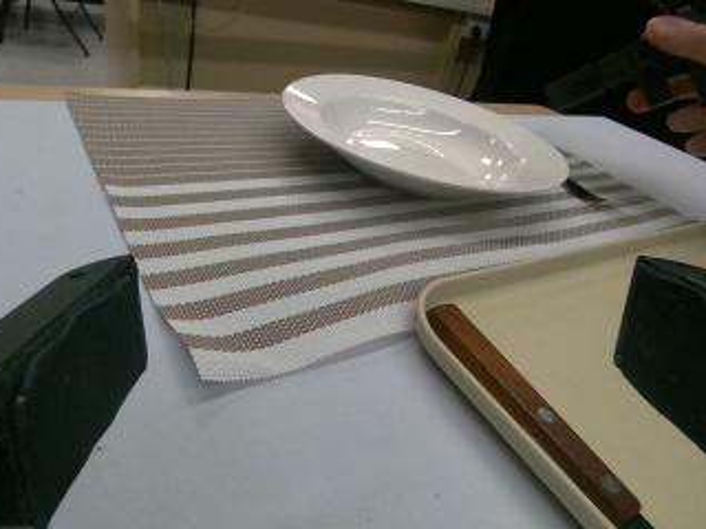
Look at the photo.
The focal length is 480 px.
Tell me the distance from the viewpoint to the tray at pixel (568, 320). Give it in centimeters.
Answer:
approximately 24.4 centimeters
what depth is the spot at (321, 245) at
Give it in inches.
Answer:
approximately 9.8 inches
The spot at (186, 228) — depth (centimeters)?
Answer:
approximately 23.5 centimeters
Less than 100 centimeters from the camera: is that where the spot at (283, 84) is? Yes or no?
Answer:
no
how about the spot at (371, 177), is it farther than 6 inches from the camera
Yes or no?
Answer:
yes
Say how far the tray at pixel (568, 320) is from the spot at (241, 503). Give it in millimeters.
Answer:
approximately 181 millimeters
